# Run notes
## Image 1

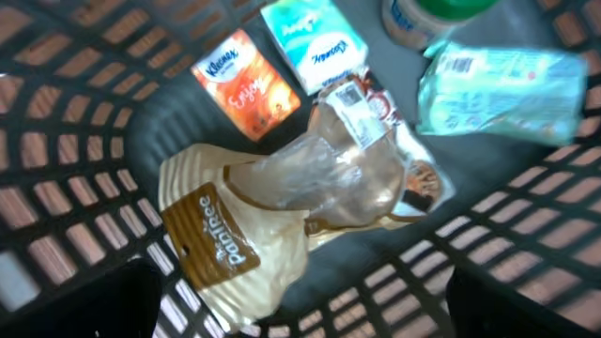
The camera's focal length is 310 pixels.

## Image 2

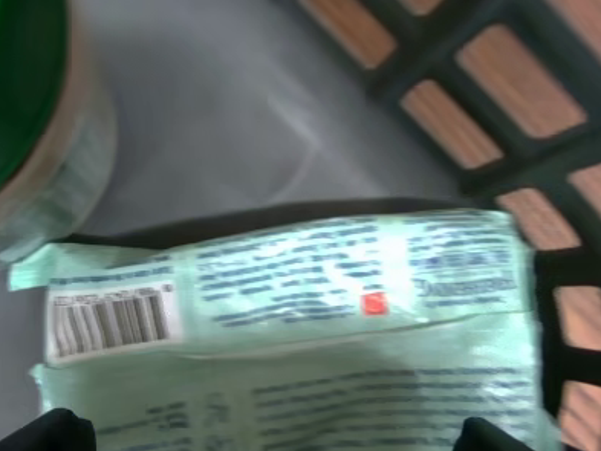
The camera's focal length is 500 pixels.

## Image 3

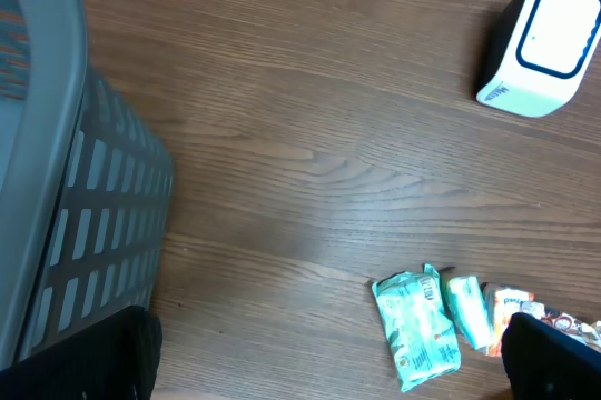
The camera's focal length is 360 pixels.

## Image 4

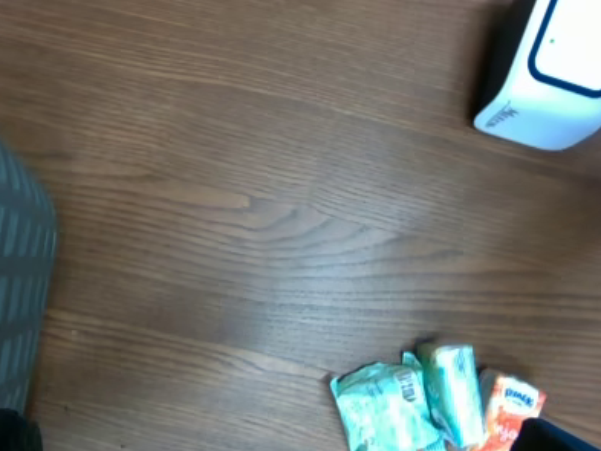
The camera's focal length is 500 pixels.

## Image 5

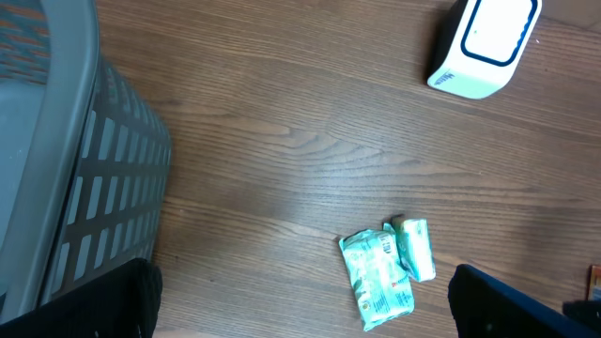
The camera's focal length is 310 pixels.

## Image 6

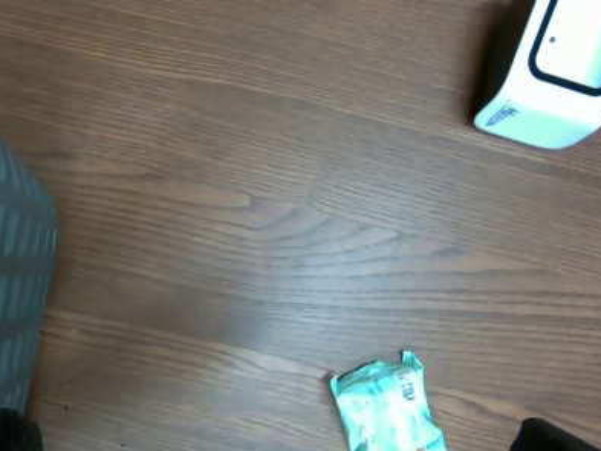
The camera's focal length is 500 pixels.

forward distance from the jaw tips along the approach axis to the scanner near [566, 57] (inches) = 12.8
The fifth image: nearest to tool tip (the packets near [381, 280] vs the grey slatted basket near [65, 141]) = grey slatted basket
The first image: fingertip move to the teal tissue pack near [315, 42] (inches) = 0.4 right; 2.3 up; 7.1 forward
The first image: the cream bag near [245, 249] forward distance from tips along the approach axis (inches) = 3.8
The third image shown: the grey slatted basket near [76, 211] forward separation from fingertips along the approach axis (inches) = 3.1
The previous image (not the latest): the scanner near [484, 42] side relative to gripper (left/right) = right
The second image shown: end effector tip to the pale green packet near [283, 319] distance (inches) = 1.1
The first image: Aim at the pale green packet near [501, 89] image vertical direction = up
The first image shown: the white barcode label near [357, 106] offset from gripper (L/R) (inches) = 1.6 right
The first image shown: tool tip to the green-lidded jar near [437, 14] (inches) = 7.5
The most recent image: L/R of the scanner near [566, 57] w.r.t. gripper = right
